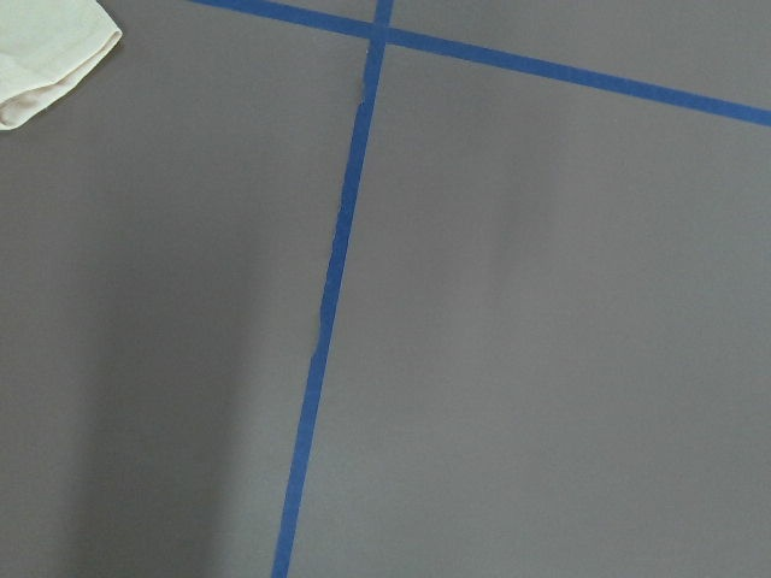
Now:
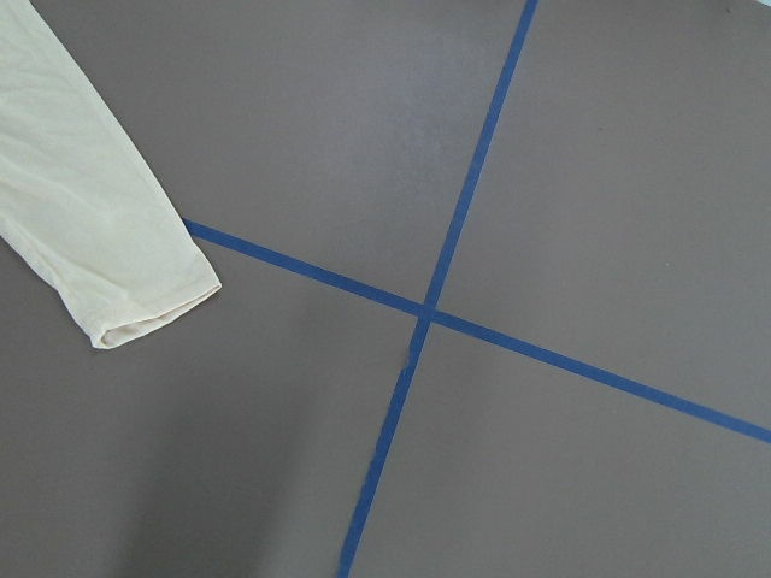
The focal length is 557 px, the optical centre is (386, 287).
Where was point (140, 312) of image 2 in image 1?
[33, 79]
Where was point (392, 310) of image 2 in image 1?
[336, 35]
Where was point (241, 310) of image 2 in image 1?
[154, 61]
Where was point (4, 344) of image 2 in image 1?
out of view
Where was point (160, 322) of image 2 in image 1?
[61, 88]
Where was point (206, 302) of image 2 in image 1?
[110, 56]
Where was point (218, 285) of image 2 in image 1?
[118, 33]
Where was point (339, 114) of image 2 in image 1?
out of view
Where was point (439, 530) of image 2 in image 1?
[424, 276]
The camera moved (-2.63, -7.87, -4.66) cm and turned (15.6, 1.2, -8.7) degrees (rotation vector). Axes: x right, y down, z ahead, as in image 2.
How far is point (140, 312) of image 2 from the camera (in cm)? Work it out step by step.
Match in image 1: (33, 79)
Lens distortion: small
Without the rotation = (33, 79) rotated by (-15.6, -1.2, 8.7) degrees = (65, 190)
Shift in y = 190 − 312 = -122 px
Pixels from centre = 190 − 287 = -97 px
Depth = (focal length × move down − pixels from centre × move ahead) ÷ shift = (557 × (-7.87) − (-97) × (-4.66)) ÷ (-122) = (-4383.59 − 452.02) ÷ (-122) = -4835.61 ÷ (-122) = 39.6 cm
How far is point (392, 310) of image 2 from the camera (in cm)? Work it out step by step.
Match in image 1: (336, 35)
Lens distortion: small
Without the rotation = (336, 35) rotated by (-15.6, -1.2, 8.7) degrees = (353, 196)
Shift in y = 196 − 310 = -114 px
Pixels from centre = 196 − 287 = -91 px
Depth = (focal length × move down − pixels from centre × move ahead) ÷ shift = (557 × (-7.87) − (-91) × (-4.66)) ÷ (-114) = (-4383.59 − 424.06) ÷ (-114) = -4807.65 ÷ (-114) = 42.2 cm
